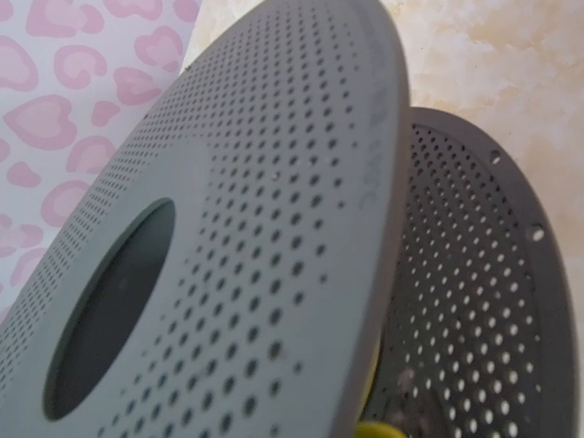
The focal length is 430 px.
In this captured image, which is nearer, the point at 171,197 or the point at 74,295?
the point at 171,197

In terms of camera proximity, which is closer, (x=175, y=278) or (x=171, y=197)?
(x=175, y=278)

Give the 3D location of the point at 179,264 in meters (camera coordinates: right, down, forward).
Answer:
(-0.023, 0.009, 0.106)

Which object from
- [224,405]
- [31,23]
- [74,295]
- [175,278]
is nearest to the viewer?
[224,405]

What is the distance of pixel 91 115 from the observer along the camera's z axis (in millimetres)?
699

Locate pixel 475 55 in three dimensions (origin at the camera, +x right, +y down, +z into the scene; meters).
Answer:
(0.119, -0.101, 0.254)

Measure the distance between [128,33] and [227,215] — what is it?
65.7cm

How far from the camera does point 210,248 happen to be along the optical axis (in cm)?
9.7

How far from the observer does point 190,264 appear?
0.101m

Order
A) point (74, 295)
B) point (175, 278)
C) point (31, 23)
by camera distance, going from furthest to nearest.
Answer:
1. point (31, 23)
2. point (74, 295)
3. point (175, 278)

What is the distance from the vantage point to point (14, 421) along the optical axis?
0.143m

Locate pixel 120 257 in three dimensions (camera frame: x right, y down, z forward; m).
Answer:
(-0.050, 0.010, 0.153)

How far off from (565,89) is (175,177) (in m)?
0.203

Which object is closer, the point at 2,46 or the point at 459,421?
the point at 459,421

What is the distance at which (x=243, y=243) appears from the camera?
0.294ft

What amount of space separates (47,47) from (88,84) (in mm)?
60

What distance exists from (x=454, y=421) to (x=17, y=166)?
2.340ft

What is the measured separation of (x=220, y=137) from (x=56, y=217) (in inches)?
27.26

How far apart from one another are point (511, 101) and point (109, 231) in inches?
8.35

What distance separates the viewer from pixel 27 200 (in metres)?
0.716

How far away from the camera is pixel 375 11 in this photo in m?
0.090

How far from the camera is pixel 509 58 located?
23.4 centimetres

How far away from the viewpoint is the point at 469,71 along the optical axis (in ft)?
0.841
